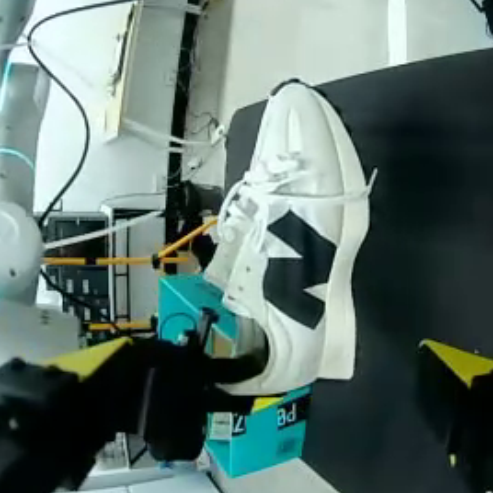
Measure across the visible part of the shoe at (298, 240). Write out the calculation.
True size ~ 12.5 cm
Opposite edges: (216, 232), (358, 247)
Apparent size = sqrt((358 - 216)**2 + (247 - 232)**2) = 143 px
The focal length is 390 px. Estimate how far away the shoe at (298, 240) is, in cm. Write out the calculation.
Depth = focal length * true size / apparent size = 390 * 12.5 / 143 = 34.1 cm
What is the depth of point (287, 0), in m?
2.119
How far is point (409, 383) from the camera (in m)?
0.460
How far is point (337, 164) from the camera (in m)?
0.305
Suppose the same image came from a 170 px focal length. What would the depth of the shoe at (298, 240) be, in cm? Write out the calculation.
Depth = focal length * true size / apparent size = 170 * 12.5 / 143 = 14.9 cm
